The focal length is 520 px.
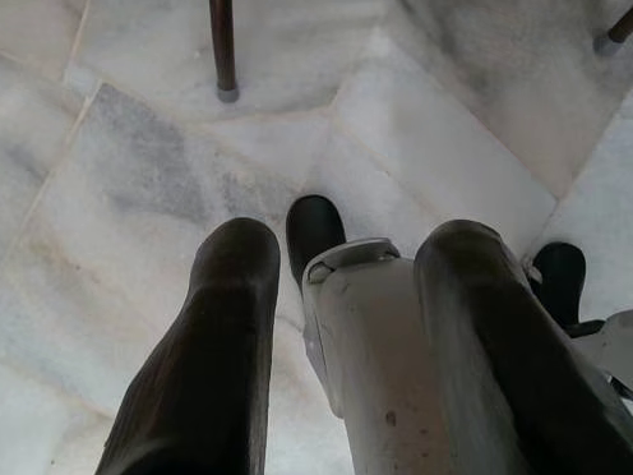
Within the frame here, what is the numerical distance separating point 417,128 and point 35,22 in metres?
0.472

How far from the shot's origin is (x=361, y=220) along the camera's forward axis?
0.660 m

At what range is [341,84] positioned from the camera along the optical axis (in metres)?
0.634

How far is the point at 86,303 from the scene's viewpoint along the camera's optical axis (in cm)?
65.0

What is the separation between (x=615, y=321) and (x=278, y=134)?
0.415 m

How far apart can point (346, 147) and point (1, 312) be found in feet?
1.567

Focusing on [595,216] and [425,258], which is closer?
[425,258]

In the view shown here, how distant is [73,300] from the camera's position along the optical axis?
2.127ft

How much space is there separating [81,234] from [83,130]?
12.6cm

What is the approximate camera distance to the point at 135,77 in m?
0.613

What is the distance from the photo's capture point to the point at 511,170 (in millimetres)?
664

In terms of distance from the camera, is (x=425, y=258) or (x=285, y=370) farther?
(x=285, y=370)

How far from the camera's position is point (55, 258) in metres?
0.639

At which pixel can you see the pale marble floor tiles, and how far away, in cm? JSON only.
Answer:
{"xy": [13, 183], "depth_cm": 62.2}

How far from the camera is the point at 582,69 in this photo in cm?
65.4

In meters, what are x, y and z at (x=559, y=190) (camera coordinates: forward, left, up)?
(0.672, -0.314, 0.060)

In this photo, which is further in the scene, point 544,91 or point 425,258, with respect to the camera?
point 544,91

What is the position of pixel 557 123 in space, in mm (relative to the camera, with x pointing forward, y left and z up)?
(661, -306, 145)
